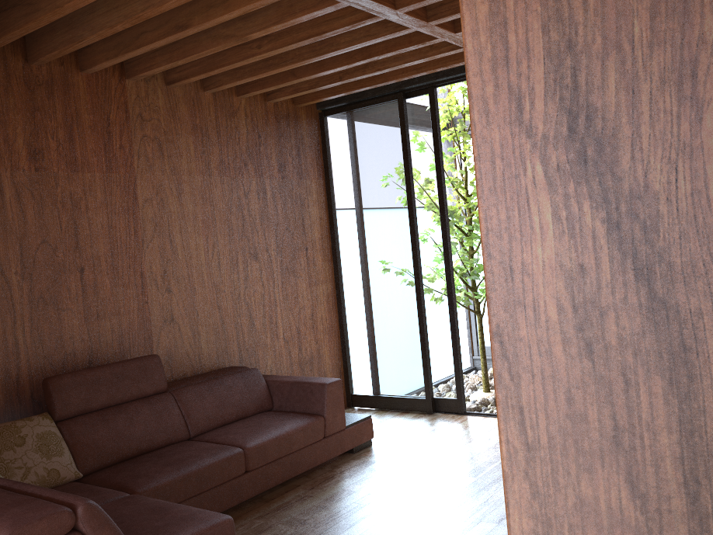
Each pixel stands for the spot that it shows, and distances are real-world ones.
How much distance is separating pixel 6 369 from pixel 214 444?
1039mm

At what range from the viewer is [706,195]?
24cm

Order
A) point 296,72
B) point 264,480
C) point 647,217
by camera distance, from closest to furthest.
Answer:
point 647,217 → point 264,480 → point 296,72

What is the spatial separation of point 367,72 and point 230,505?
8.61 ft

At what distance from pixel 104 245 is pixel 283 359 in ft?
5.06

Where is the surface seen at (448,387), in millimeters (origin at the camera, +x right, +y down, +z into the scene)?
(647, 840, 4826)

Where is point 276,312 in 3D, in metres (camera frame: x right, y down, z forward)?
(-0.55, 0.31, 4.77)

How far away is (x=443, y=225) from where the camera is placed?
472 centimetres

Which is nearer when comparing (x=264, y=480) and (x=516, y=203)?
(x=516, y=203)

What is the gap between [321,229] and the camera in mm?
5205

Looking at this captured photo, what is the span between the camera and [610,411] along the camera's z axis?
0.90 ft

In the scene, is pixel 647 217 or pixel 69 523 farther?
pixel 69 523

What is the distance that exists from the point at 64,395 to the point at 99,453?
321 millimetres

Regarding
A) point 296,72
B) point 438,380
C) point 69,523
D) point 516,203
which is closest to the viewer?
point 516,203

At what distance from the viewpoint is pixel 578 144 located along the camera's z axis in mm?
272

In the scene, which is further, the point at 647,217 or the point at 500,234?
the point at 500,234

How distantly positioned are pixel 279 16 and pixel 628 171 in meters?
3.18

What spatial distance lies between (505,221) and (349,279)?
4934 mm

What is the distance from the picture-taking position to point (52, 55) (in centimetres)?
338

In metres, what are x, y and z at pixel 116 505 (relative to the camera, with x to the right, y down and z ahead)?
(-0.93, 0.93, 2.74)

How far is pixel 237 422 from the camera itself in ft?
12.8

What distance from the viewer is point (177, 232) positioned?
163 inches

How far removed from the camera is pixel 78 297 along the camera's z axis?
11.9ft
